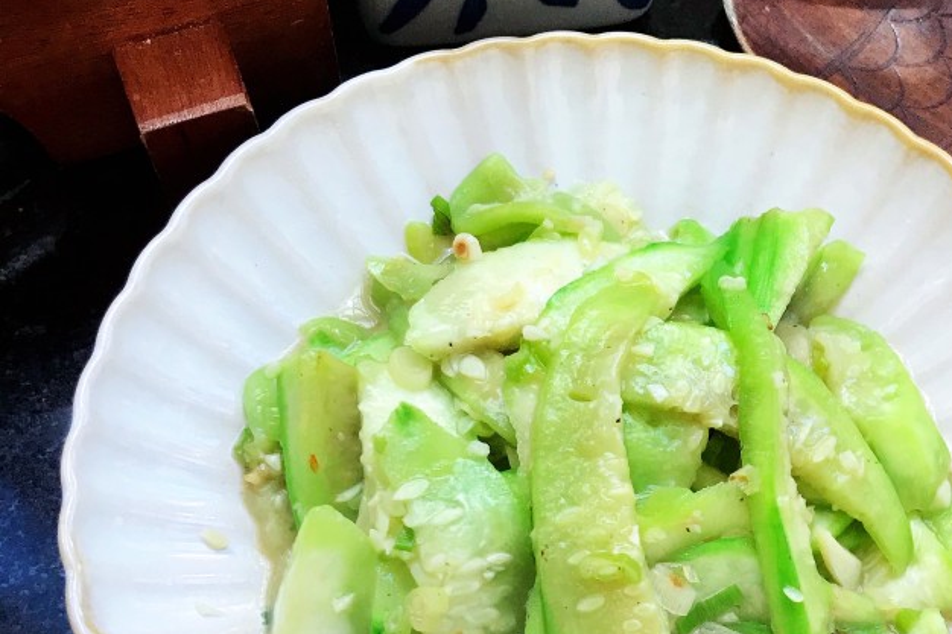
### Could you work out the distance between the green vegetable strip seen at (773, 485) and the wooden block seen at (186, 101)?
Approx. 153 millimeters.

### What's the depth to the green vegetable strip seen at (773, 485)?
Approx. 329 millimeters.

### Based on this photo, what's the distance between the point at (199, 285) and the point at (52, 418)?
Approx. 53 millimeters.

